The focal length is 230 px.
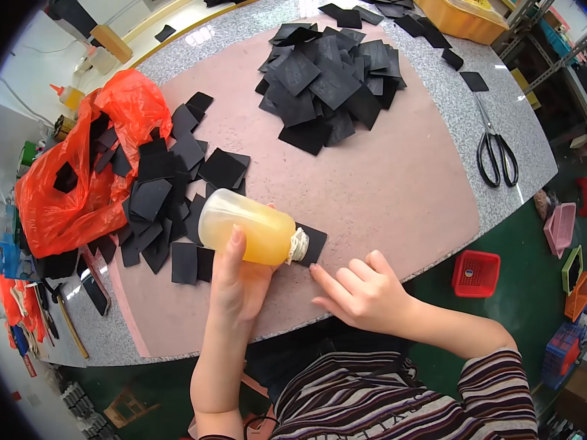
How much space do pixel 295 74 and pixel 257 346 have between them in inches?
21.17

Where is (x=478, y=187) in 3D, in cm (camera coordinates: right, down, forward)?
(31.0, -5.8, 28.2)

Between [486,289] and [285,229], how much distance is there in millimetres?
1251

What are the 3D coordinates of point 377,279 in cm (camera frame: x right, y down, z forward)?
(9.9, 7.1, 24.8)

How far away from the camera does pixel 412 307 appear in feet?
0.80

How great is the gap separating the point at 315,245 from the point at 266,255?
0.327 ft

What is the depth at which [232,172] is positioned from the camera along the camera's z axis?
31.5 centimetres

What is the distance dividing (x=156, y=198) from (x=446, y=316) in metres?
0.46

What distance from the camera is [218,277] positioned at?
223 mm

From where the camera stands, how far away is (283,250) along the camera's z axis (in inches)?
8.69

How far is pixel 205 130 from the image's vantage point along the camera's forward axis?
0.34 m

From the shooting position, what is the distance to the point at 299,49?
10.16 inches

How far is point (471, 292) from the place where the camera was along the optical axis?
2.693 feet

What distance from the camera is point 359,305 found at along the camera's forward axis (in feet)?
0.78

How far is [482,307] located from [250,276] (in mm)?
1594

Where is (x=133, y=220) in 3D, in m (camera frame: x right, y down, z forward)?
(-0.265, -0.001, 0.302)

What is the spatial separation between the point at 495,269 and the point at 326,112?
1.25 meters

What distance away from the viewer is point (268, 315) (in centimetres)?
30.6
